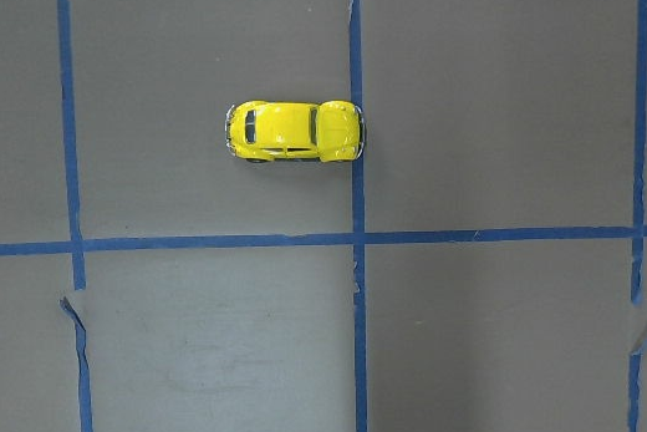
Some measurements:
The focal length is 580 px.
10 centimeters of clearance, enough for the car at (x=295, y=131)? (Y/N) Y
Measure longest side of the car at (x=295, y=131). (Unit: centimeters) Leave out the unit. 11.1
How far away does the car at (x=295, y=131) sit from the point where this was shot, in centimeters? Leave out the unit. 44.9
